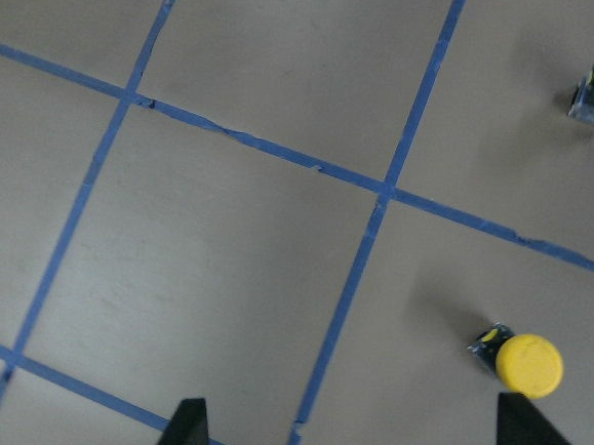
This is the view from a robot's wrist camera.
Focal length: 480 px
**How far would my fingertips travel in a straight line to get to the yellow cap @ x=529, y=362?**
~182 mm.

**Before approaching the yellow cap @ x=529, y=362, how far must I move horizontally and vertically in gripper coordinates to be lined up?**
121 mm right and 36 mm down.

